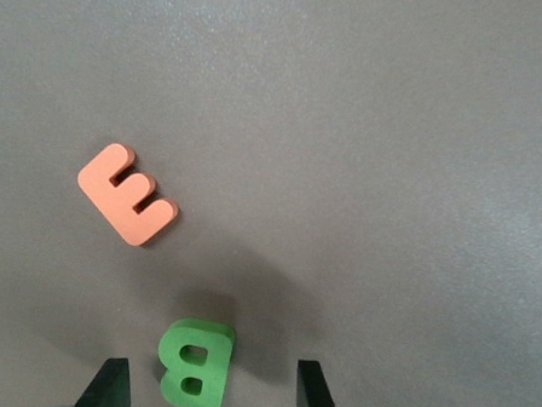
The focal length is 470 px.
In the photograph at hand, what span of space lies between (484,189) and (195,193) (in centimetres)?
9.4

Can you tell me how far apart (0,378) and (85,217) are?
75 mm

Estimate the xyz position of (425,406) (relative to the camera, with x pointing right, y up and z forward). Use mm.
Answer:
(55, -72, 167)

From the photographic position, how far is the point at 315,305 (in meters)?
0.163

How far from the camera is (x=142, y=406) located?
0.561 feet

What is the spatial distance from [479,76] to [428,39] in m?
0.020

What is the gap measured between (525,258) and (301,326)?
0.077 m

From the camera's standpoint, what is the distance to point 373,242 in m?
0.159

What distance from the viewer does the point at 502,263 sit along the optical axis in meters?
0.158

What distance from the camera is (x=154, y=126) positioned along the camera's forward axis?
15.5cm

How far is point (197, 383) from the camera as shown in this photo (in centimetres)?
16.7

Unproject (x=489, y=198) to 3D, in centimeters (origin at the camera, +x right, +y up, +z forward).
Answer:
(7.0, 0.2, 15.5)

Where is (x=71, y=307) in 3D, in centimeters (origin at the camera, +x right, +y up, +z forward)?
(-7.3, -3.8, 16.6)

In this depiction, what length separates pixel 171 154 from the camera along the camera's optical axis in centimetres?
15.6

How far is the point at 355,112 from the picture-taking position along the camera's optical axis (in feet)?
0.501

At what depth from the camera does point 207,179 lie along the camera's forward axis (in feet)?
0.516

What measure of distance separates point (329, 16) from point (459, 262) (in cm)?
9.0

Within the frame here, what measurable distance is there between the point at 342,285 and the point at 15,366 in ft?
0.418
